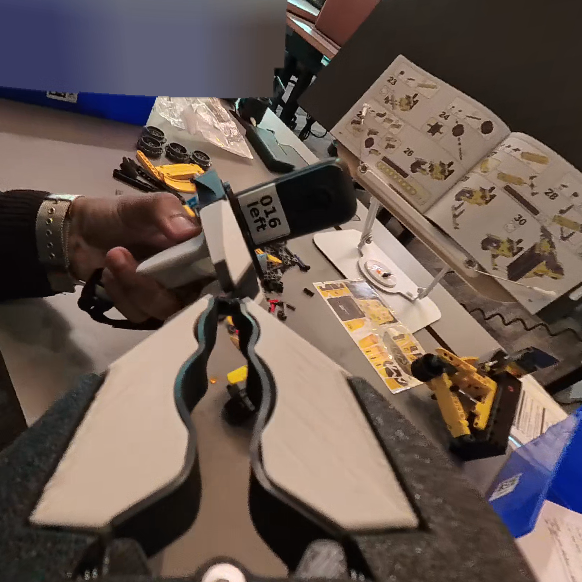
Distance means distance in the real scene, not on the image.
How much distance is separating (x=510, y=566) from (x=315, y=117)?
0.644m

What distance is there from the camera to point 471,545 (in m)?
0.062

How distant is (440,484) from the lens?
0.234ft

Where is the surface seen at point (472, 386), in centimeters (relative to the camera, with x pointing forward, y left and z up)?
(48.9, -20.8, -11.6)

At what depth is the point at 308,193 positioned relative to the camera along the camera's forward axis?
0.293 metres

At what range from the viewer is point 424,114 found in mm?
570

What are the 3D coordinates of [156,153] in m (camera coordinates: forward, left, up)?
(0.599, 0.209, 0.206)

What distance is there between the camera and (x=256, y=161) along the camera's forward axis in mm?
792

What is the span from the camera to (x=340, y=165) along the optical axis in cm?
28.4

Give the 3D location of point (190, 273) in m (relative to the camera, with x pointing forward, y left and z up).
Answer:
(0.219, 0.059, 0.010)

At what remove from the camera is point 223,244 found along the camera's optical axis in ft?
0.565

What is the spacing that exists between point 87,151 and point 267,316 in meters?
0.528

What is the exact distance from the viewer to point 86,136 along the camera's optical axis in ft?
1.804

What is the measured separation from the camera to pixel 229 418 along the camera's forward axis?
0.344 m
